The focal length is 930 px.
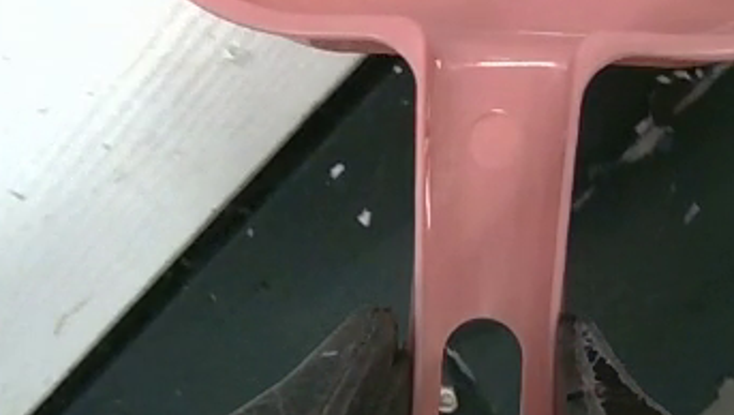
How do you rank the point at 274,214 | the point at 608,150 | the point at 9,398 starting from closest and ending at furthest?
the point at 608,150, the point at 274,214, the point at 9,398

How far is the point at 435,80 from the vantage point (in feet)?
0.48

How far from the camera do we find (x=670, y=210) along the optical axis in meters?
0.24

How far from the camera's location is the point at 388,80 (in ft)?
0.81

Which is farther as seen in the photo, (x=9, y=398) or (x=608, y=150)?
(x=9, y=398)

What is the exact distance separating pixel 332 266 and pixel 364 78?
0.175ft

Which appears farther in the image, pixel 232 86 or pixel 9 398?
pixel 9 398

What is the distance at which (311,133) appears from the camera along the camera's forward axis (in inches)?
10.02

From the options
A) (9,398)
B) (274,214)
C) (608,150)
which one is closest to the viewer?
(608,150)

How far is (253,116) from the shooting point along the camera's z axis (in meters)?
0.26

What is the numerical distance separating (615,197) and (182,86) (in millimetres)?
119

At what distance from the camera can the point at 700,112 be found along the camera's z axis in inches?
9.25

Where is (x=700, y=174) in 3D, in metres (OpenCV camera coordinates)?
(0.090, -0.009, 0.239)

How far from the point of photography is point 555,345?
131 millimetres

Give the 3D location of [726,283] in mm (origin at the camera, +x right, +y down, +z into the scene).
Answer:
(100, 21, 245)

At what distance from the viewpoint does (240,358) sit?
27.4 cm

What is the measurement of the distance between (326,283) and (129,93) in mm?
73

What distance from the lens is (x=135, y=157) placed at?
26.4cm

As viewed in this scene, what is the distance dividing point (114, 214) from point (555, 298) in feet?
0.52

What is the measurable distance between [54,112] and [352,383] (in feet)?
0.59

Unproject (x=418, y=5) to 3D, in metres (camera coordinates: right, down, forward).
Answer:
(0.010, -0.037, 0.170)

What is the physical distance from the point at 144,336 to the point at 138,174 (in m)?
0.05
